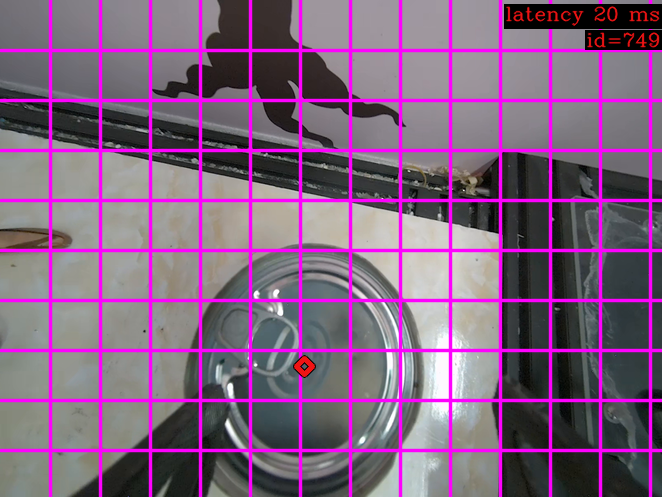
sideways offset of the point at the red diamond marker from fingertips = left 19 millimetres
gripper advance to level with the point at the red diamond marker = 12 millimetres
